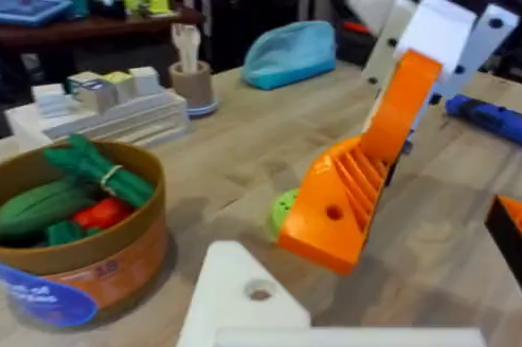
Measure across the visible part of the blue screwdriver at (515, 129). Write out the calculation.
True size ≈ 4.4 cm
Edges: (512, 140), (521, 113)
Size in the image = √((521 − 512)² + (140 − 113)²) = 28 px
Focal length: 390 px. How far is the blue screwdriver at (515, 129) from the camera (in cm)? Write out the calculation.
Depth = focal length × true size / size in the image = 390 × 4.4 / 28 = 61.3 cm
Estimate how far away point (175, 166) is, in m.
0.49
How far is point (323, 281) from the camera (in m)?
0.37
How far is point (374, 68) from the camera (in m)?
0.28
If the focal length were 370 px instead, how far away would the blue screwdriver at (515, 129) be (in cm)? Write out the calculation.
Depth = focal length × true size / size in the image = 370 × 4.4 / 28 = 58.1 cm
